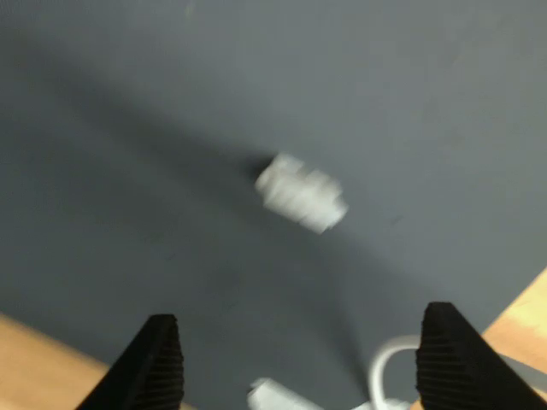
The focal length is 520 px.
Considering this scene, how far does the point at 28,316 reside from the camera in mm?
199

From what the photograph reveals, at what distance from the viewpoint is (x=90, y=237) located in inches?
7.37

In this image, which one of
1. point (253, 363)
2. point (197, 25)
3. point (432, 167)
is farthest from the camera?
point (253, 363)

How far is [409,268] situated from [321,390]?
0.217 ft

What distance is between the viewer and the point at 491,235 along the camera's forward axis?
194mm

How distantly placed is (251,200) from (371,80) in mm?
57

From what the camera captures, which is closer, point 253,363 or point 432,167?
point 432,167

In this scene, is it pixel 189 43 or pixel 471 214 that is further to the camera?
pixel 471 214

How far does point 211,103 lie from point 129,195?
0.143 feet

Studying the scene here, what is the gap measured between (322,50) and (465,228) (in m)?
0.084

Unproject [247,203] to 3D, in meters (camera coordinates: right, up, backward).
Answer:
(-0.009, 0.000, -0.185)

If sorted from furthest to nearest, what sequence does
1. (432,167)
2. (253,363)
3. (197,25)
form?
(253,363), (432,167), (197,25)

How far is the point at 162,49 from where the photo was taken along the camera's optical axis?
0.535 feet

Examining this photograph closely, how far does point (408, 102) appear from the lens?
173 mm

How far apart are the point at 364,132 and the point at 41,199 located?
0.372ft

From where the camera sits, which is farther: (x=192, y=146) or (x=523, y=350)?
(x=523, y=350)

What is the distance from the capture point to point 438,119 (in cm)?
17.6

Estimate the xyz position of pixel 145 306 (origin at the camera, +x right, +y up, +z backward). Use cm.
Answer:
(-4.9, -3.9, -19.9)

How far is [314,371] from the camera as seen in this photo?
0.215 metres

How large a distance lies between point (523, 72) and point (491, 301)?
88 mm

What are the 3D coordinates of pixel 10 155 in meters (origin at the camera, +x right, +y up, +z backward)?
(-0.087, 0.016, -0.174)

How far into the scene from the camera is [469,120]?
0.176 metres

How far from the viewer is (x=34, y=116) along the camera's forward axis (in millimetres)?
170
